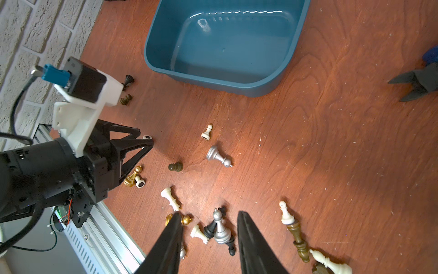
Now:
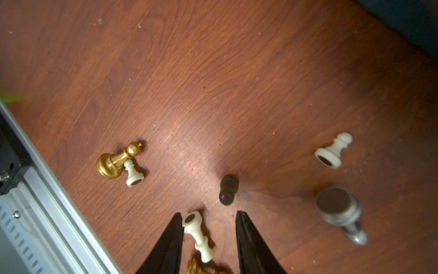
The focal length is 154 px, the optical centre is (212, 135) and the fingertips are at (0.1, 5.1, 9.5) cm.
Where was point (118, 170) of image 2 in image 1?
[133, 181]
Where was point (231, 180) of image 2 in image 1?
[177, 163]
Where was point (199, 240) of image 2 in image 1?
[171, 200]
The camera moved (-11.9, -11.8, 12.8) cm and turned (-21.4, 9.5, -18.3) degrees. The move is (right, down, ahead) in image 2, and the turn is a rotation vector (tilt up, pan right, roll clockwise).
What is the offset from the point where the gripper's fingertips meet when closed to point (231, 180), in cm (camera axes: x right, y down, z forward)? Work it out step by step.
In image 1: (177, 163)
Lens distortion: small
Corrected for the turn = (177, 163) rotated by (21.4, -9.5, 18.3) degrees = (150, 88)
Shift in y = 88 - 180 = -92 px
Pixels from centre = 88 - 135 = -47 px
Depth = (focal length × move down - pixels from centre × move ahead) / shift = (154 × (-11.8) - (-47) × 12.8) / (-92) = (-1817.2 - (-601.6)) / (-92) = -1215.6 / (-92) = 13.2 cm
Right of the camera ≈ 1.7 cm
Down from the camera ≈ 3.7 cm
From the fingertips = (right, down, depth) - fingertips = (1.7, 3.7, 13.2) - (0.1, 5.1, 9.5) = (1.6, -1.4, 3.7) cm
Would the fingertips close on that exact spot? no
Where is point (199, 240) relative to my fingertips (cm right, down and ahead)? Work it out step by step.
In image 1: (171, 200)
Lens distortion: small
Corrected for the turn = (171, 200) rotated by (21.4, -9.5, 18.3) degrees = (136, 122)
Shift in y = 122 - 240 = -118 px
Pixels from centre = 122 - 135 = -13 px
Depth = (focal length × move down - pixels from centre × move ahead) / shift = (154 × (-11.8) - (-13) × 12.8) / (-118) = (-1817.2 - (-166.4)) / (-118) = -1650.8 / (-118) = 14.0 cm
Right of the camera ≈ -1.1 cm
Down from the camera ≈ 8.9 cm
From the fingertips = (right, down, depth) - fingertips = (-1.1, 8.9, 14.0) - (0.1, 5.1, 9.5) = (-1.2, 3.8, 4.5) cm
Would the fingertips close on that exact spot? no
